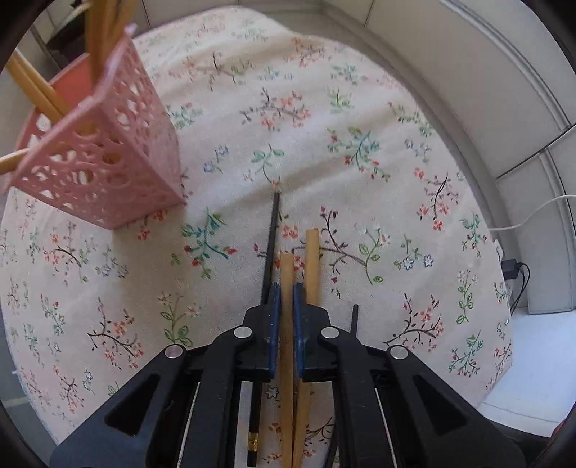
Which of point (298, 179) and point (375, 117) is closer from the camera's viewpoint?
point (298, 179)

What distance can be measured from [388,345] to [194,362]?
0.396 ft

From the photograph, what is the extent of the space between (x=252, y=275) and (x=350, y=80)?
0.678ft

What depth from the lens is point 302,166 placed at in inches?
5.78

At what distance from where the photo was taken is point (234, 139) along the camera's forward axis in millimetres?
150

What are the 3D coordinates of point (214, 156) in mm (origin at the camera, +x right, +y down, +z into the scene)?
(-52, -56, 146)

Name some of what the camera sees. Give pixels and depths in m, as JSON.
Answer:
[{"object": "floral tablecloth", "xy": [360, 151], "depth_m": 0.155}, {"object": "black chopstick", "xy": [272, 238], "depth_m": 0.135}, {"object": "pink lattice holder", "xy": [104, 162], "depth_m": 0.068}, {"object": "wooden chopstick", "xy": [286, 270], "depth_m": 0.130}]

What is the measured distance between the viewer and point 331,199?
14.4cm

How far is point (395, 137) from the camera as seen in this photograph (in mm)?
162

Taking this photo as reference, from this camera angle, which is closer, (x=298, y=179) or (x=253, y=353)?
(x=253, y=353)

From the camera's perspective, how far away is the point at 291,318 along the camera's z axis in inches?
4.82

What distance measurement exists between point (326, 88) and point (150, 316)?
0.233 meters

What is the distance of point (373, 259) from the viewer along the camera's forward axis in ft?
0.450

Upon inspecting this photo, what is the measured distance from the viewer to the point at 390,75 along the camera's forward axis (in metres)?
0.194

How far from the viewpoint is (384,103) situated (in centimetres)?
17.2

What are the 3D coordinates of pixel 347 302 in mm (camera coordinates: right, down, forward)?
(37, 41, 130)

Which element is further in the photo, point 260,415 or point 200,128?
point 200,128

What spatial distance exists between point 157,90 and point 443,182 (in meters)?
0.281
